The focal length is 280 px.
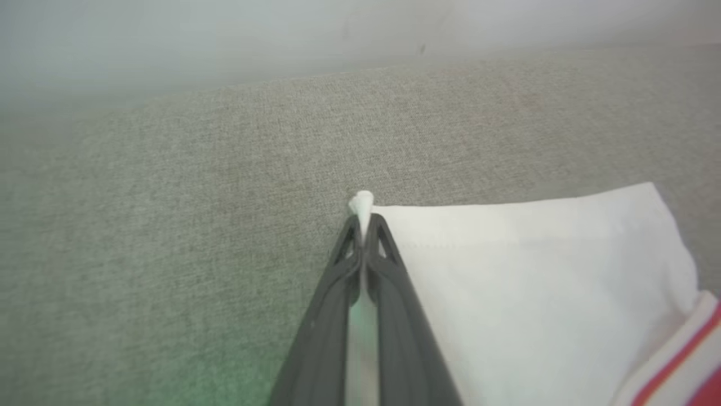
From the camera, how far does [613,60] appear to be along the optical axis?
0.214m

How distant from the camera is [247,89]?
142mm

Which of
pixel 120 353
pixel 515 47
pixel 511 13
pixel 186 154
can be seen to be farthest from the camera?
pixel 515 47

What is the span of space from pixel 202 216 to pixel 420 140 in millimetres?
103

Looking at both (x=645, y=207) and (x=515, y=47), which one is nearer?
(x=645, y=207)

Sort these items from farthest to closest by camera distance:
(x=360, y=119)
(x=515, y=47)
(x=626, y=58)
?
(x=515, y=47) > (x=626, y=58) > (x=360, y=119)

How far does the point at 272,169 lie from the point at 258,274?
46mm

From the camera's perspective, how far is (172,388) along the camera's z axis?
74 millimetres

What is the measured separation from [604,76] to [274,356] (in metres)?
0.283

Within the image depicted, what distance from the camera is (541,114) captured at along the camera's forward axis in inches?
6.26

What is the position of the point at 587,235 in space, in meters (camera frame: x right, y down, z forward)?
(0.105, 0.010, 0.122)

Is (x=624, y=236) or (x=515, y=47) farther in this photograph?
(x=515, y=47)

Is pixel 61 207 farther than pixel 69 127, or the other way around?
pixel 69 127

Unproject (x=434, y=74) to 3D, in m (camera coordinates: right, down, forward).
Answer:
(0.045, -0.087, 0.167)

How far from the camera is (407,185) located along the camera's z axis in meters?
0.119

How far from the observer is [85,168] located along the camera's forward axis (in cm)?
10.7

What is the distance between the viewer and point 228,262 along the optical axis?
9.2 centimetres

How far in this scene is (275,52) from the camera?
0.802 feet

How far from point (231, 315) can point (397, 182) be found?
8.1cm

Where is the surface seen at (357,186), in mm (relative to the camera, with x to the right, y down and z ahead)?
(-2, -12, 115)

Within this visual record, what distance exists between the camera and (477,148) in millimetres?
137

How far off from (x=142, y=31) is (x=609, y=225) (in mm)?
330

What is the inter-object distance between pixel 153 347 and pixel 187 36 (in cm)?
24.0
